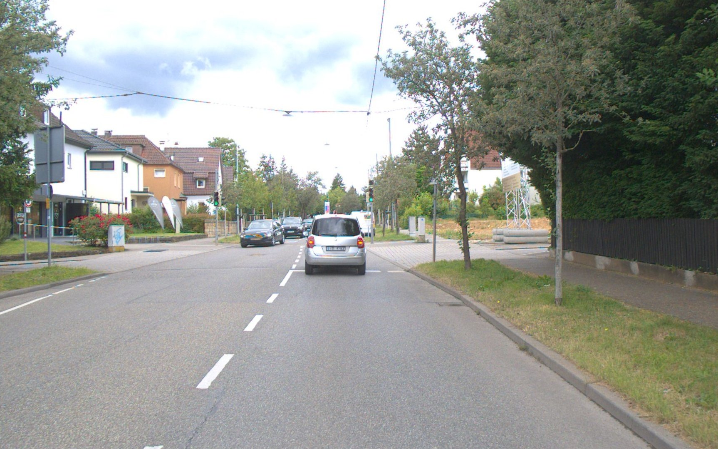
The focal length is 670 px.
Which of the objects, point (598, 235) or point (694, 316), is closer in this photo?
point (694, 316)

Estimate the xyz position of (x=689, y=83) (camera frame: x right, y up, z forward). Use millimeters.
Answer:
(5493, 2226, 11061)

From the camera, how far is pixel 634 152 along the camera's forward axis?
602 inches

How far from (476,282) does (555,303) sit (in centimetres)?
366

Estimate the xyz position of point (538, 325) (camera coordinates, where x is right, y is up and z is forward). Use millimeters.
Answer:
(2352, -1264, 8781)

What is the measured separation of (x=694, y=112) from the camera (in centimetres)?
1096

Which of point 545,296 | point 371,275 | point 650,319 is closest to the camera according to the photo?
point 650,319

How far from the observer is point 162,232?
50314mm

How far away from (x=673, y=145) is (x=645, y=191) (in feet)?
5.46

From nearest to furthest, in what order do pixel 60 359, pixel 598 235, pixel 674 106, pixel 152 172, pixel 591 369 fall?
pixel 591 369 → pixel 60 359 → pixel 674 106 → pixel 598 235 → pixel 152 172

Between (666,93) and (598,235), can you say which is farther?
(598,235)

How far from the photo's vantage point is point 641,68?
11280 mm

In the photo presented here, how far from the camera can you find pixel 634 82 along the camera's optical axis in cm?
1170

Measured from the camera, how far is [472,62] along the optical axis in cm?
1576

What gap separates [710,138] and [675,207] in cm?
180

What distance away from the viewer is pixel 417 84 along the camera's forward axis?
16.3 m

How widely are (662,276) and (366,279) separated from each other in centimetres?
681

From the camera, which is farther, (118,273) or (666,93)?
(118,273)

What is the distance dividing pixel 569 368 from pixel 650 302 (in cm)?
406

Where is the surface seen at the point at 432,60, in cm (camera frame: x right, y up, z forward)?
(170, 363, 1555)

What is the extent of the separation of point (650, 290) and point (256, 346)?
23.4ft

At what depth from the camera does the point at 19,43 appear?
15164 millimetres

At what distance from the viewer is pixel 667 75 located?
445 inches
